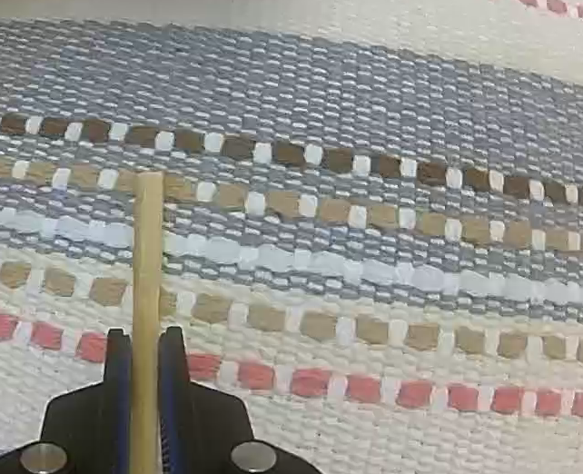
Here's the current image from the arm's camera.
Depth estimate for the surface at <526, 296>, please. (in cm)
14.2 centimetres
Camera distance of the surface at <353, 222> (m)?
0.144 metres
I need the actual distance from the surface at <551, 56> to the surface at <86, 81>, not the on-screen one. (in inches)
5.8 inches
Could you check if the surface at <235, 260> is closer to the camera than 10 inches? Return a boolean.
true
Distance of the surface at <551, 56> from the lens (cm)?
16.5 centimetres
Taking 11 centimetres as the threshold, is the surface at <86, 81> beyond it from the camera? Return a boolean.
true
